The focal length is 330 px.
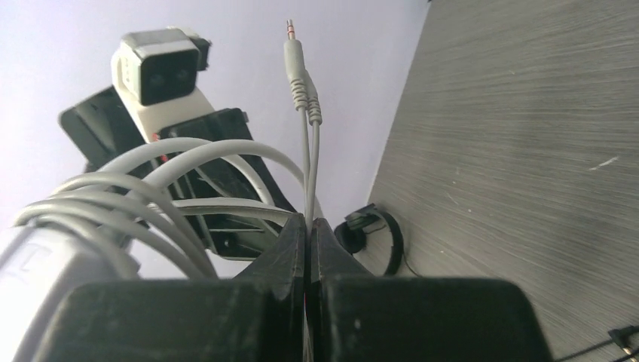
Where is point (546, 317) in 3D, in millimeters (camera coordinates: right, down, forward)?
(224, 129, 312)

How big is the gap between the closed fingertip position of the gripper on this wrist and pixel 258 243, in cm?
8.9

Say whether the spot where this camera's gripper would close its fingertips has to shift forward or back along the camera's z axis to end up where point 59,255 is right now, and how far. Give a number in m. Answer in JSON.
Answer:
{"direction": "back", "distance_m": 0.041}

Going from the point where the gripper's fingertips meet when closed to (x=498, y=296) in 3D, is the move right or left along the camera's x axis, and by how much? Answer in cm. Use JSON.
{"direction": "right", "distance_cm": 2.2}

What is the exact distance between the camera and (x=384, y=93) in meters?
0.768

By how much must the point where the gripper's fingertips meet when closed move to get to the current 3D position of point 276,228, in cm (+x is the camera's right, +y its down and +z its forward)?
(-2.2, 1.0, 5.8)

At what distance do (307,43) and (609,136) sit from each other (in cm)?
55.9

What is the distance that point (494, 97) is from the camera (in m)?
0.441

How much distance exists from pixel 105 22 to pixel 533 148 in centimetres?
72.8

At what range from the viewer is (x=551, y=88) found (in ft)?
1.194

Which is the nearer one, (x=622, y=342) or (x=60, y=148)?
(x=622, y=342)

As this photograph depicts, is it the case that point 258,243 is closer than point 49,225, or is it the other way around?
point 49,225

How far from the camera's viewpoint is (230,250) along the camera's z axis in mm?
238

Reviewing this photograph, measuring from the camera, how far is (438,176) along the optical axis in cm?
51.4

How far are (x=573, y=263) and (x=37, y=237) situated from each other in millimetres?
391

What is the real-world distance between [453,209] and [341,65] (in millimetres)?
422

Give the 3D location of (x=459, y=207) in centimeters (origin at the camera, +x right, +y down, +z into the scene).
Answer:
(20.2, 3.1, 45.6)

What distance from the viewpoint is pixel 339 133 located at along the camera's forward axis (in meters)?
0.761

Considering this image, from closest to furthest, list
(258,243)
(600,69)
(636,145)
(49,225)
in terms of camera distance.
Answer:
(49,225) → (258,243) → (636,145) → (600,69)

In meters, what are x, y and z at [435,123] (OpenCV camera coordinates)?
(0.204, -0.105, 0.555)

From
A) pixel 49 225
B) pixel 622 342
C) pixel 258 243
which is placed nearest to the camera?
pixel 49 225

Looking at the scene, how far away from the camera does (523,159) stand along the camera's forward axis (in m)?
0.377

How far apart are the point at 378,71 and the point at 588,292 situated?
597 millimetres

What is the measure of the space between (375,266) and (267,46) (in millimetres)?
498

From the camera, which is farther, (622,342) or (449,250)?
(449,250)

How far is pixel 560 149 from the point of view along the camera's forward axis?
1.108 ft

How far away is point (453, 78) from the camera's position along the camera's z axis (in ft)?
1.760
